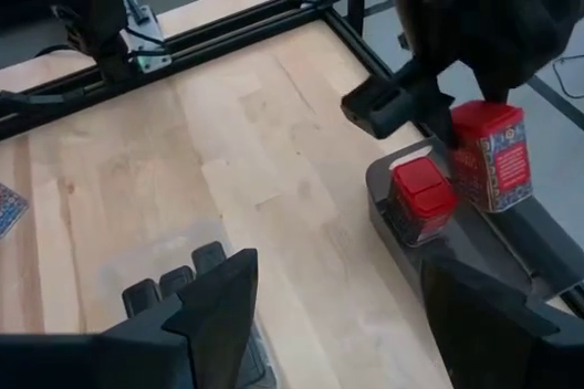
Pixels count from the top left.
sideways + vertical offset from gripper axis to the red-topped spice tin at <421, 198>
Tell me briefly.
Go 0.105 m to the right and 0.069 m down.
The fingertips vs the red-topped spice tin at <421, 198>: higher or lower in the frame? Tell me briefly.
In the frame, the fingertips appear lower than the red-topped spice tin at <421, 198>.
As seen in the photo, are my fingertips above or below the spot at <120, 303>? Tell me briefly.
The fingertips appear above the spot at <120, 303> in the photo.
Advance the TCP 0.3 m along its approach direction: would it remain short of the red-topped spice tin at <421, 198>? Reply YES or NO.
NO
